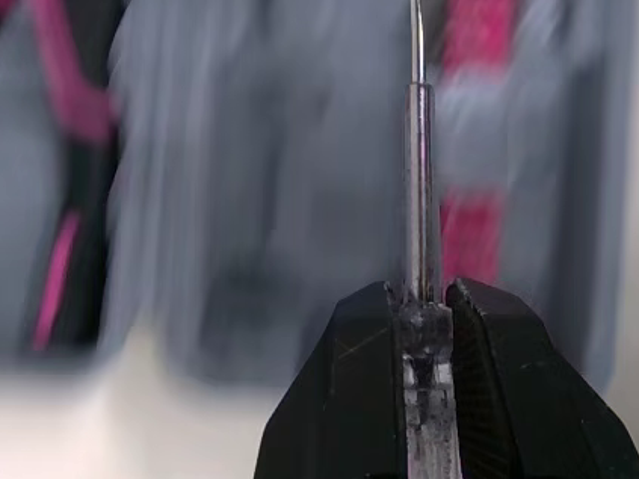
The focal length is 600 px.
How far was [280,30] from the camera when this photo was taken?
0.521ft

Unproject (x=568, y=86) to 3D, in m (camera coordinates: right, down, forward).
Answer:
(0.071, -0.043, 0.164)

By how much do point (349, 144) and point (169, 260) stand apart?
56mm

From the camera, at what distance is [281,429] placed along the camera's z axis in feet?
0.209

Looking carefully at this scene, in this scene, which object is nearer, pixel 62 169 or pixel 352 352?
pixel 352 352

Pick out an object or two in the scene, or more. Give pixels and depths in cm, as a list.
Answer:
- slim metal-shafted screwdriver (416, 135): 12.0 cm

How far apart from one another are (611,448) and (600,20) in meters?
0.143

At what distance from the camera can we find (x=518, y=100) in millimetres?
163

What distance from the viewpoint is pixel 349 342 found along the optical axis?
73mm

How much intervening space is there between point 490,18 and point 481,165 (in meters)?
0.040

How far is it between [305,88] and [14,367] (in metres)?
0.102

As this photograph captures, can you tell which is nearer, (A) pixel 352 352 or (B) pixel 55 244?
(A) pixel 352 352

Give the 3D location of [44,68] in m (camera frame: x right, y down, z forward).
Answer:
(-0.068, -0.042, 0.153)

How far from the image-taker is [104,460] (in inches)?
6.32

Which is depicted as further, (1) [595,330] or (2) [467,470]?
(1) [595,330]

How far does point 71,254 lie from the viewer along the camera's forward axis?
0.497 feet

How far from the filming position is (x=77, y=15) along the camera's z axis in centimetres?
15.3

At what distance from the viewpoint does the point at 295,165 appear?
162 millimetres
